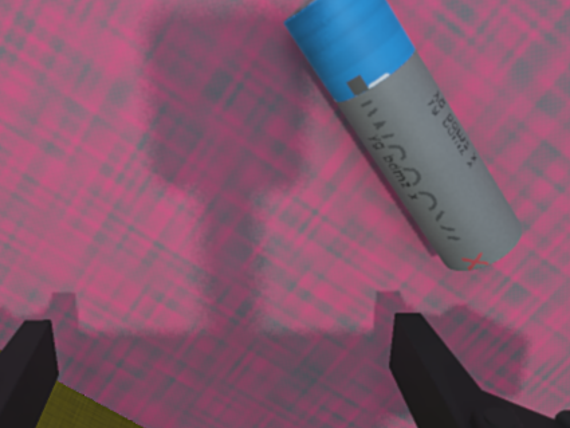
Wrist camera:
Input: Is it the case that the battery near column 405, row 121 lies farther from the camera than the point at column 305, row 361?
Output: Nope.
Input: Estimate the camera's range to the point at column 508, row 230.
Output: Around 118 mm.
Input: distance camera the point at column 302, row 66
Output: Around 120 mm.
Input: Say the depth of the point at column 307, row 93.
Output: Around 122 mm.
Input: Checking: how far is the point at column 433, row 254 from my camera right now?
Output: Around 138 mm.
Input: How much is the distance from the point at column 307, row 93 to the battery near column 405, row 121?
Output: Around 25 mm.
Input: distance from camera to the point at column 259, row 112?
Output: Around 123 mm.
